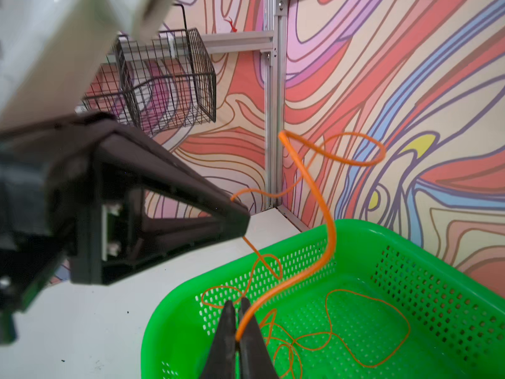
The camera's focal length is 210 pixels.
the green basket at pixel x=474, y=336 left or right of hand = right
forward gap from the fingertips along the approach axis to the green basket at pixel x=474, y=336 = 8.2 cm
